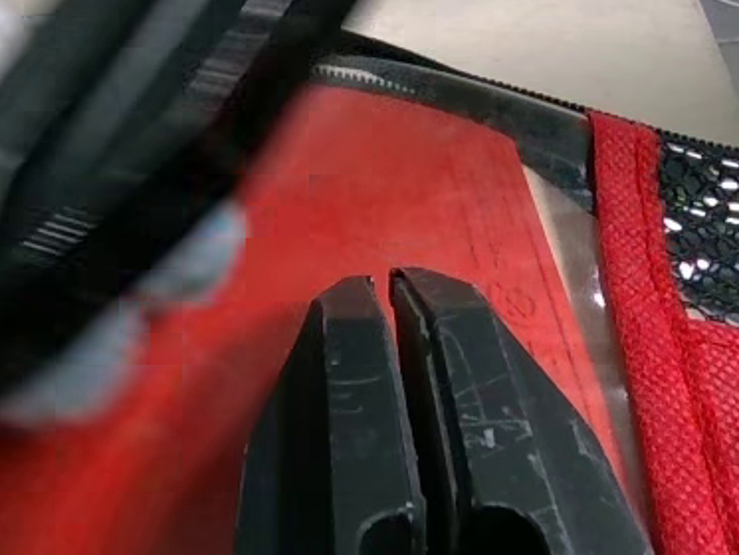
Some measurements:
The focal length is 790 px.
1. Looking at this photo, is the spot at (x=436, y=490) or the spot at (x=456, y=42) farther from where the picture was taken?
the spot at (x=456, y=42)
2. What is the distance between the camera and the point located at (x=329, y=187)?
12.5 cm
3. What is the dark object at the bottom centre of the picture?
The gripper's jaws
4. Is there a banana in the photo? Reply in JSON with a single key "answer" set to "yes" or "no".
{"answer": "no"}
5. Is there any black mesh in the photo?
Yes, there is.
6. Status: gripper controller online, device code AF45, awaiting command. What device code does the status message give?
The device code is AF45.
